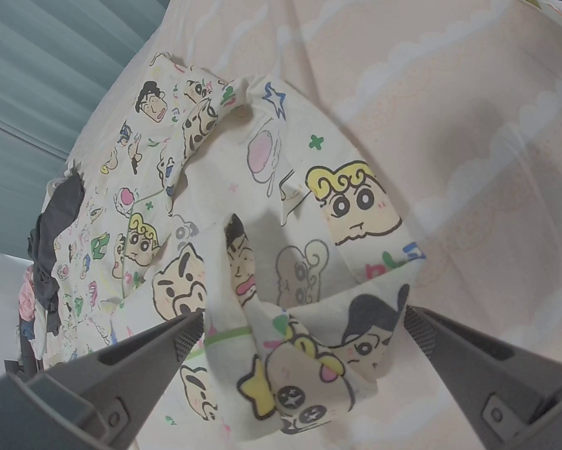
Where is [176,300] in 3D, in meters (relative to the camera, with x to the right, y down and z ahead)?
(-0.060, 0.043, 0.114)

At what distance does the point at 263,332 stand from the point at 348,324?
0.032 meters

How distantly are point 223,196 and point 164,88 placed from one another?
0.191 m

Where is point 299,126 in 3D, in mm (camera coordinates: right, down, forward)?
(9, -51, 104)

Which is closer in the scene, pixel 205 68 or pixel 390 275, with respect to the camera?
pixel 390 275

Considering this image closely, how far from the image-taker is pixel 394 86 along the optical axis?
0.095 meters

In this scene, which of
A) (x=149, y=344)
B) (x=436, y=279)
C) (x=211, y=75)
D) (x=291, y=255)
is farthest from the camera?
(x=211, y=75)

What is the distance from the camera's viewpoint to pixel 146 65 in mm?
376

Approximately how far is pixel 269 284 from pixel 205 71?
7.98 inches

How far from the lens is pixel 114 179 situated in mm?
260

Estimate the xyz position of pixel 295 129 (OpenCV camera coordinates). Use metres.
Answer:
(0.007, -0.050, 0.106)

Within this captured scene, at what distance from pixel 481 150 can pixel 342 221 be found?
7.8 centimetres

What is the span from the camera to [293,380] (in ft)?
0.222

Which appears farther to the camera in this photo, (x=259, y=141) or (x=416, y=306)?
(x=259, y=141)

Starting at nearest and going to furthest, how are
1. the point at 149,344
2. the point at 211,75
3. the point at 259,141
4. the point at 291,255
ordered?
1. the point at 149,344
2. the point at 291,255
3. the point at 259,141
4. the point at 211,75

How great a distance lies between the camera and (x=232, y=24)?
0.159 metres

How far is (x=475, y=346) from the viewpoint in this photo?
1.76 inches

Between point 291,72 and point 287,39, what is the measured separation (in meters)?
0.035

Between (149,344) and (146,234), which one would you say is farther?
(146,234)

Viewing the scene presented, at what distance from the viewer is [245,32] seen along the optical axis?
0.498 ft

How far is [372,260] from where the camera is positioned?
8.2 centimetres

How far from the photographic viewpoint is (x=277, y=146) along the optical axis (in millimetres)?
127

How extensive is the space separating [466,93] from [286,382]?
0.516 ft
